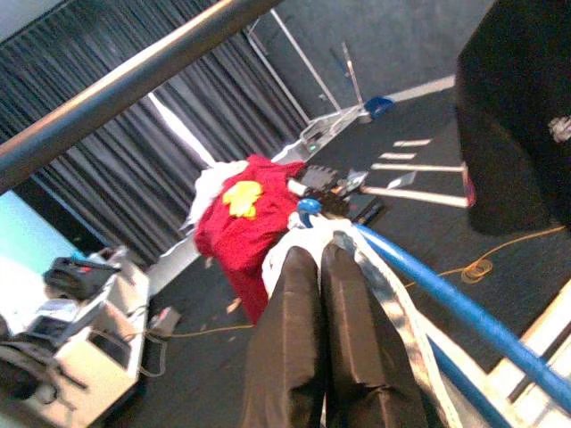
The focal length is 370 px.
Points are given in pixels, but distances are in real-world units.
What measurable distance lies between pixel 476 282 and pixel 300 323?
1.180 meters

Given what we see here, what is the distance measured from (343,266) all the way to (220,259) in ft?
4.328

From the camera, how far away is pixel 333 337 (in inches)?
2.63

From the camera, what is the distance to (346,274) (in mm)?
78

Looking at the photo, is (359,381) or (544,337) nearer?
(359,381)

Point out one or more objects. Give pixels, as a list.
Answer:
- hanger (456, 297)
- rail (134, 85)

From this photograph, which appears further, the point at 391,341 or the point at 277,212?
the point at 277,212

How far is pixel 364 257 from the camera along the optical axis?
3.88 inches

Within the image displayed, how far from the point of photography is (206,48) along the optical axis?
0.230 metres

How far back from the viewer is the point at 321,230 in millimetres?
103

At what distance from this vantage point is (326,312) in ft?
0.239

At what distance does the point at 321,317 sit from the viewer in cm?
7.1

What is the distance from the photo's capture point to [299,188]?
4.293ft

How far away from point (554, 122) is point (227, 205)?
1.298 metres

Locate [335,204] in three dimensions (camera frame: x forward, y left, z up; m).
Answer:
(1.254, -0.158, 0.040)

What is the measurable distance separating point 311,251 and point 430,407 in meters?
0.045

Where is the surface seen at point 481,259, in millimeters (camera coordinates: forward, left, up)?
(1146, -607, -135)

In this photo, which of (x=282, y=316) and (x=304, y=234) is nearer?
(x=282, y=316)
